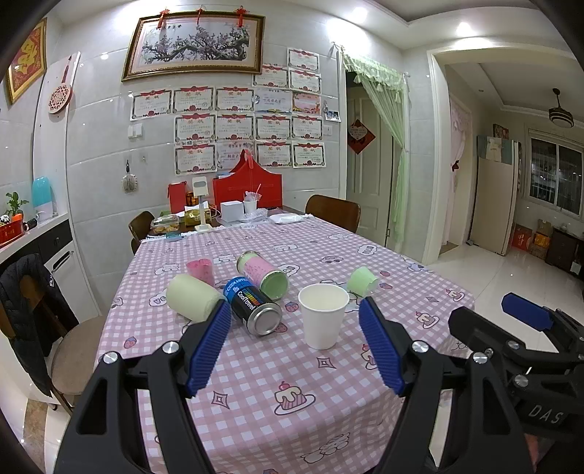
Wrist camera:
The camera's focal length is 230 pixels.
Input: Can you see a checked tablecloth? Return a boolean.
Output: true
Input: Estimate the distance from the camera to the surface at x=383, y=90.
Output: 167.9 cm
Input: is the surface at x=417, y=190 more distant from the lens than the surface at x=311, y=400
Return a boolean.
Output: true
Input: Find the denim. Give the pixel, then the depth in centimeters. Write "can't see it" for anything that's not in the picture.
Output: can't see it
